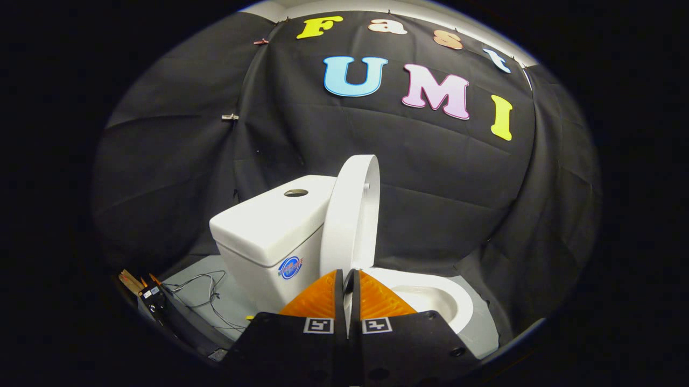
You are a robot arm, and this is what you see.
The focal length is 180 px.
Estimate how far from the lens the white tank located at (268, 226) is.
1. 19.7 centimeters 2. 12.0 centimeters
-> 1.
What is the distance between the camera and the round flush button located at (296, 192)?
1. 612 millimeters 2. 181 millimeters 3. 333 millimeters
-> 3.
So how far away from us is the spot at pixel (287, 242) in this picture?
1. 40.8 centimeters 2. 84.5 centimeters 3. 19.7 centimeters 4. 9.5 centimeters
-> 3.
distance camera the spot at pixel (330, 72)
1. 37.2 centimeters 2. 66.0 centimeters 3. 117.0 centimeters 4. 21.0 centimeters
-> 2.
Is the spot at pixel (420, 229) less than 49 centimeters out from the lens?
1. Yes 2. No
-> 2.
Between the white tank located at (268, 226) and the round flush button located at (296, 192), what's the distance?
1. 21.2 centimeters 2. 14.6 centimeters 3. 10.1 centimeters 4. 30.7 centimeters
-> 2.
